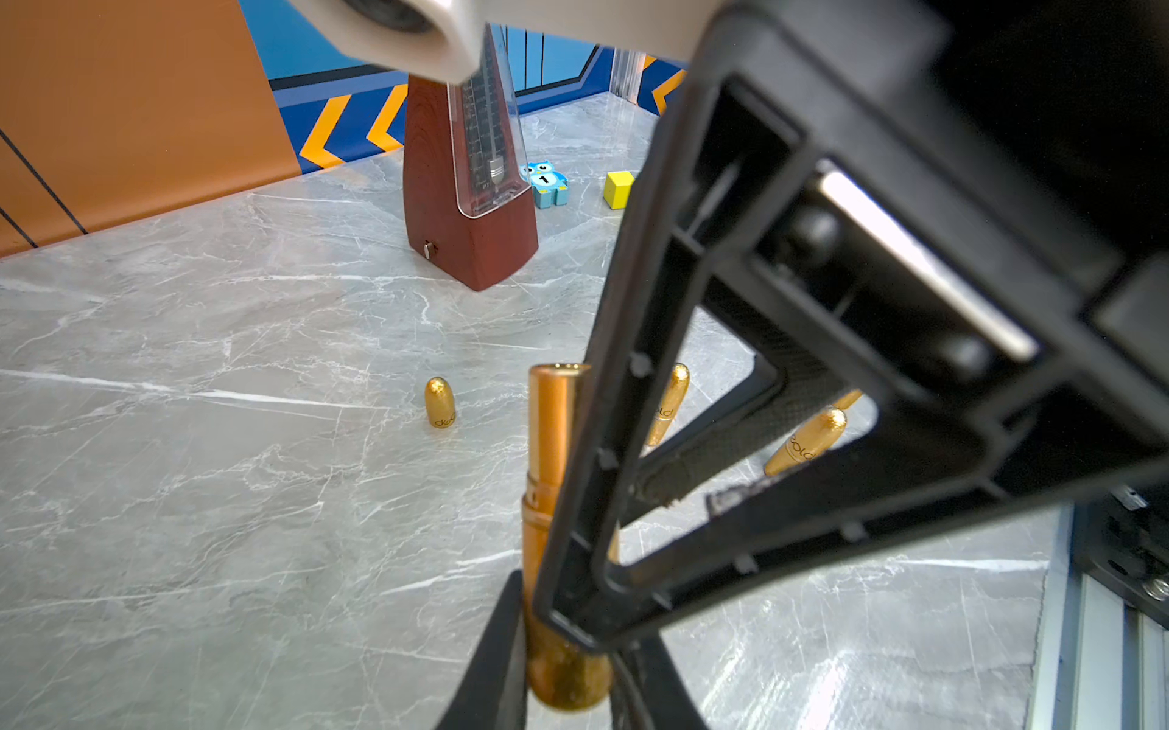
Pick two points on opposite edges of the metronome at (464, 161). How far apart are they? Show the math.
Real size ≈ 10.6 cm
Opposite edges: (403, 172), (524, 151)
Size in the image = sqrt((524 - 403)^2 + (172 - 151)^2) = 123 px
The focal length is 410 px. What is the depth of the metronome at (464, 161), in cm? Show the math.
Distance = focal length * real size / size in the image = 410 * 10.6 / 123 = 35.3 cm
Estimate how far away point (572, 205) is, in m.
0.491
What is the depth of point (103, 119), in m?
0.367
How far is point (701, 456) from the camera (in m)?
0.099
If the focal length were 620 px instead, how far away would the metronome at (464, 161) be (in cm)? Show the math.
Distance = focal length * real size / size in the image = 620 * 10.6 / 123 = 53.4 cm
